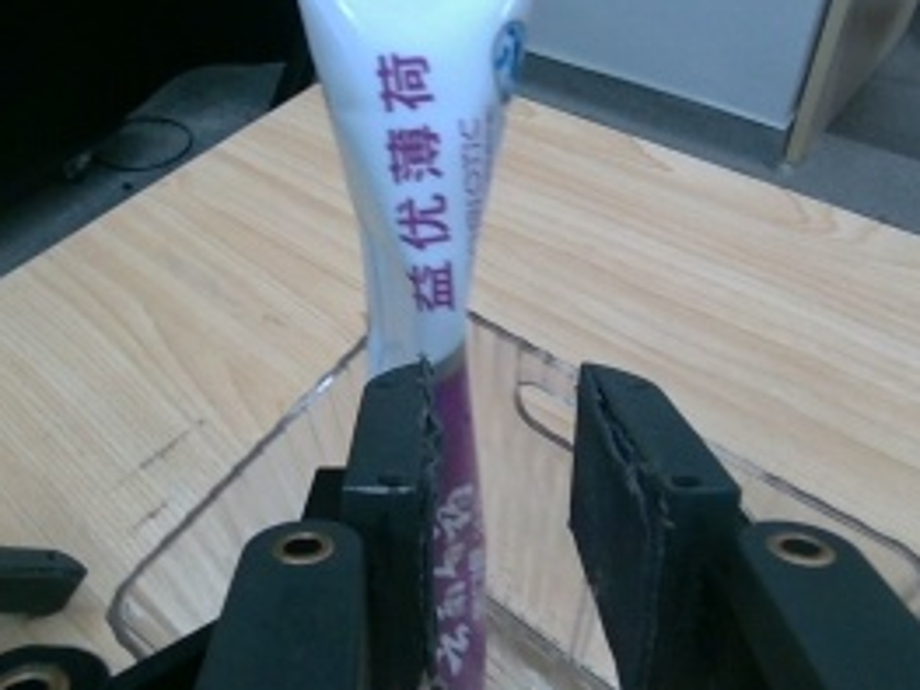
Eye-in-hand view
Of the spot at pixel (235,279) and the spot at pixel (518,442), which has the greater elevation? spot at pixel (518,442)
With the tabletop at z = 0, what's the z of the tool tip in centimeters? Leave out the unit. 13.8
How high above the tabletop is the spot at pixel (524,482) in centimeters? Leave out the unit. 7.4
